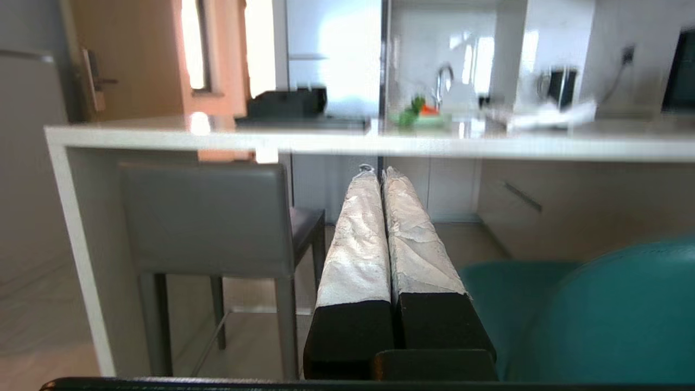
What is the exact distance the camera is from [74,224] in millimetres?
833

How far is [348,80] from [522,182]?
48.37 inches

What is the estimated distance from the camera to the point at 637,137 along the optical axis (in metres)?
0.730

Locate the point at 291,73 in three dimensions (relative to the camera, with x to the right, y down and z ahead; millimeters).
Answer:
(-375, -834, 2305)

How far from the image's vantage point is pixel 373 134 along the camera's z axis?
72.8cm

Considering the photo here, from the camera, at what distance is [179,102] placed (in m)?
3.191

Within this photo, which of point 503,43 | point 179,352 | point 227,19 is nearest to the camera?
point 179,352

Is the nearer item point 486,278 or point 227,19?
point 486,278

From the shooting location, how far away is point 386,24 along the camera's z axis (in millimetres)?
2183

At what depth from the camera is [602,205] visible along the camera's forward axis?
114.2cm

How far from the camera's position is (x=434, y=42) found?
275.4 cm

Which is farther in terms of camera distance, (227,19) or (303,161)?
(227,19)

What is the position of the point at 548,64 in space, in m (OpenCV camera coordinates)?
(1.276, -0.865, 2.218)

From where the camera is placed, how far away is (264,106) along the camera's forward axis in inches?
35.93

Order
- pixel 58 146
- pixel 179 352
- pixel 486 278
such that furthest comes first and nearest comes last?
1. pixel 179 352
2. pixel 58 146
3. pixel 486 278

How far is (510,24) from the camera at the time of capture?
7.779 feet

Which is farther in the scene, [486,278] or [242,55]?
[242,55]

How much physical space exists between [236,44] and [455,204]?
11.543 feet

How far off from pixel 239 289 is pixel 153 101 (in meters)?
1.926

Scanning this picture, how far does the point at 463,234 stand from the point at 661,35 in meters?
1.454

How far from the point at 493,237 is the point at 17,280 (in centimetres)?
270.7

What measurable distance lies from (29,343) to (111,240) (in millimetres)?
852

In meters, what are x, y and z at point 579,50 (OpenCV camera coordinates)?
(1.447, -0.936, 2.179)
